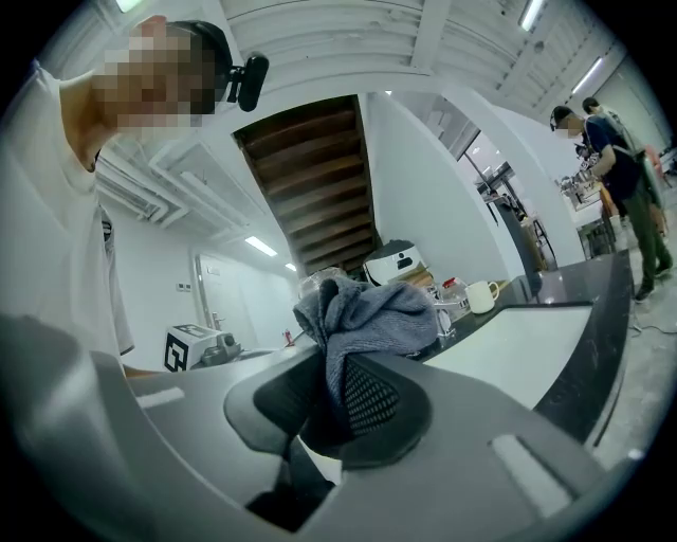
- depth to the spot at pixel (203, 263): 6ft.
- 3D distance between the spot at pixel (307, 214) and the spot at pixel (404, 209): 4ft.
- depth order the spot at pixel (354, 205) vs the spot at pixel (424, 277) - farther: The spot at pixel (354, 205).
